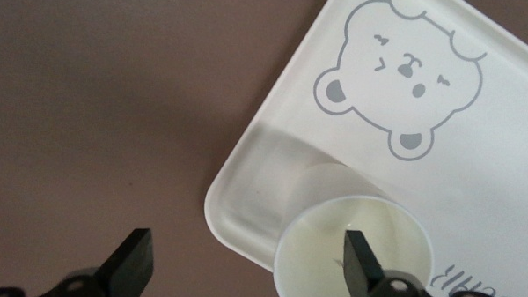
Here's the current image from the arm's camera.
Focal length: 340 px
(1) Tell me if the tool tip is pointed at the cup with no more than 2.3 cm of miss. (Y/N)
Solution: N
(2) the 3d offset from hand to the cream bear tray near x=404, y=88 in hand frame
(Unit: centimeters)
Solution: Right 10.1 cm / up 7.8 cm / forward 7.3 cm
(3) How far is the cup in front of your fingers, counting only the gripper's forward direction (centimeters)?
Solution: 1.7 cm
